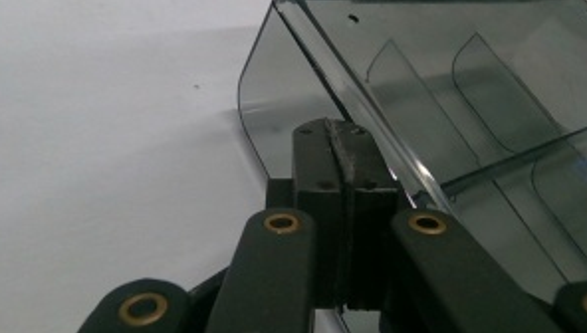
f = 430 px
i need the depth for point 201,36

Estimated at 16.4 centimeters.

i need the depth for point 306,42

Estimated at 10.8 centimeters.

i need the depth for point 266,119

Estimated at 12.9 centimeters.

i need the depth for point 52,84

Estimated at 12.8 centimeters.

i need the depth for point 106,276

Estimated at 10.7 centimeters.

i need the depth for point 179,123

Estimated at 13.9 centimeters.

